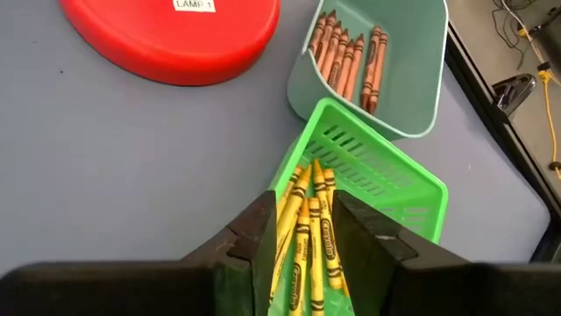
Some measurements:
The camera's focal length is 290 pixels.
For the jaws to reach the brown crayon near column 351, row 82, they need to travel 5.1 cm to the right, 3.1 cm up and 15.6 cm forward.
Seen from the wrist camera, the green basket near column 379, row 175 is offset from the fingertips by 6.1 cm to the right.
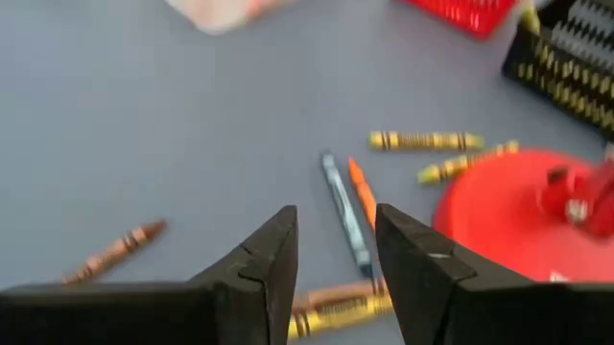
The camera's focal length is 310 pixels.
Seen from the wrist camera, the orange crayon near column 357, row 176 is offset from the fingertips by 2.3 cm to the right.
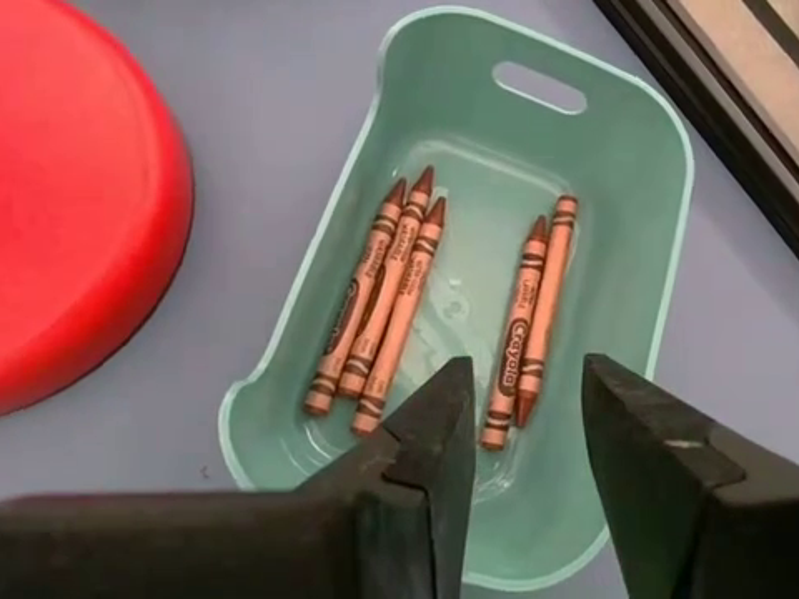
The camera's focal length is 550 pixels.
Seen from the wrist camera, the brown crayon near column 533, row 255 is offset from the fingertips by 1.1 cm to the right.
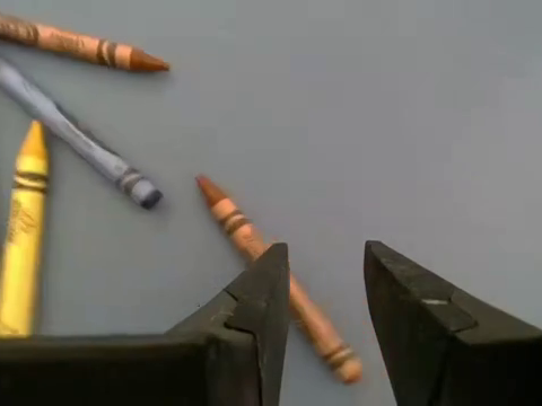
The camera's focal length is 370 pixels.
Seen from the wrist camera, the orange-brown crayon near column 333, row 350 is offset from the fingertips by 0.5 cm to the right.
